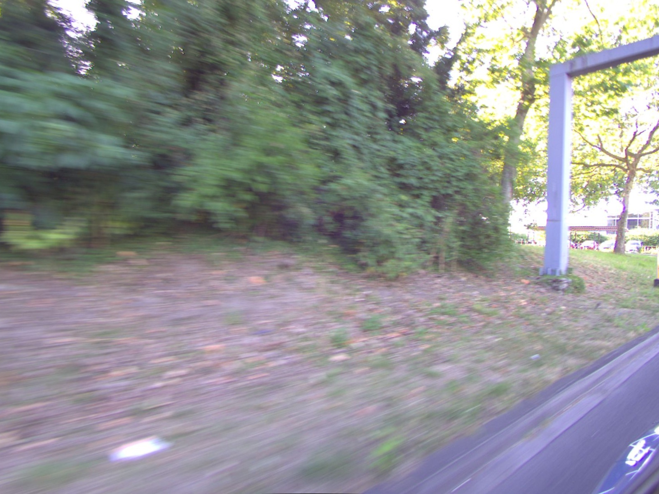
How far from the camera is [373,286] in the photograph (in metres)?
7.19

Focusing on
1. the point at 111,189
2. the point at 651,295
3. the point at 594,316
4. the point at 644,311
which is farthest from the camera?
the point at 651,295

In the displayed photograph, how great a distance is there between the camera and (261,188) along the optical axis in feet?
20.3

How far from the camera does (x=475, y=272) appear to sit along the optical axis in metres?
9.90

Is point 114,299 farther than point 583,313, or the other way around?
point 583,313

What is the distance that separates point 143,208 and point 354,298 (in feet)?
11.0

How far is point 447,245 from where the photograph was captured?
1006cm

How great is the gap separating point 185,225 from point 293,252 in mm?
1762

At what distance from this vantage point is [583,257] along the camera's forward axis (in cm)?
1650

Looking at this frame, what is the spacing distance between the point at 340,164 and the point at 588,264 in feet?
38.5

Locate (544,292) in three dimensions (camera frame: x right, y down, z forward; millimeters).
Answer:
(5066, 1037, 9864)

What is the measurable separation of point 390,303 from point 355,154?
371cm

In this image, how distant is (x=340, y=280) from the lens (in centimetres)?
671

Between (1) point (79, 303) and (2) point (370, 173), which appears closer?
(1) point (79, 303)

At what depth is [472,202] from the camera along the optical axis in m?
9.55

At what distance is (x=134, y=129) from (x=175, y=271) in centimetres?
172

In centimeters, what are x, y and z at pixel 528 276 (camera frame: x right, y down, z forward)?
(517, 74, 1085)

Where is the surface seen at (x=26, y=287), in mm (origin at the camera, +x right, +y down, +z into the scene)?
(-3094, 397, 4071)

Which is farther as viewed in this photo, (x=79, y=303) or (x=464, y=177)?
(x=464, y=177)

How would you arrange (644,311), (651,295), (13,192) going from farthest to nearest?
1. (651,295)
2. (644,311)
3. (13,192)

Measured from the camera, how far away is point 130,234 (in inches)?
219

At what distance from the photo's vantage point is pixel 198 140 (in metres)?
5.18

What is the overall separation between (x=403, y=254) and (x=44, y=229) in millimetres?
5546
